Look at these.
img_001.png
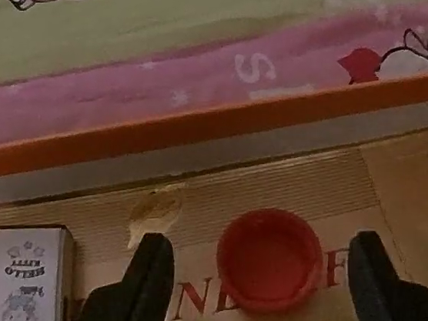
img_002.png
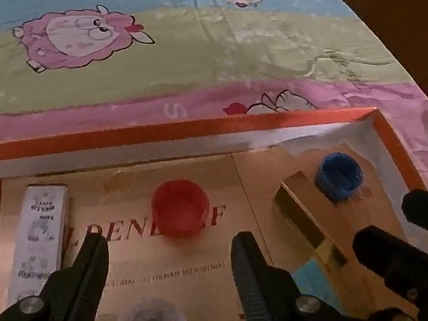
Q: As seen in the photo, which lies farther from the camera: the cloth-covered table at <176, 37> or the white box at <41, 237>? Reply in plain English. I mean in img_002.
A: the cloth-covered table
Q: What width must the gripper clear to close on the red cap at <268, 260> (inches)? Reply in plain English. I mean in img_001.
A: About 1.2 in across.
